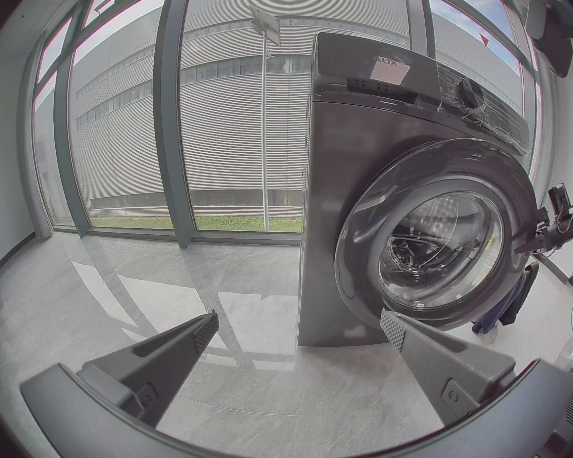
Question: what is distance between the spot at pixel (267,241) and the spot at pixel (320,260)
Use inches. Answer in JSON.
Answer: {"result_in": 32.7}

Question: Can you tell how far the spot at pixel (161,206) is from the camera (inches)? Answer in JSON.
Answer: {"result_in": 45.0}

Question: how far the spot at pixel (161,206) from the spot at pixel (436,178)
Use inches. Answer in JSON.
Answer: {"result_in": 59.0}

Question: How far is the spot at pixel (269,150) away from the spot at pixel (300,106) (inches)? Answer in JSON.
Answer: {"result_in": 11.9}

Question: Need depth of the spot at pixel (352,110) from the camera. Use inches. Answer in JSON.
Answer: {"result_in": 8.7}

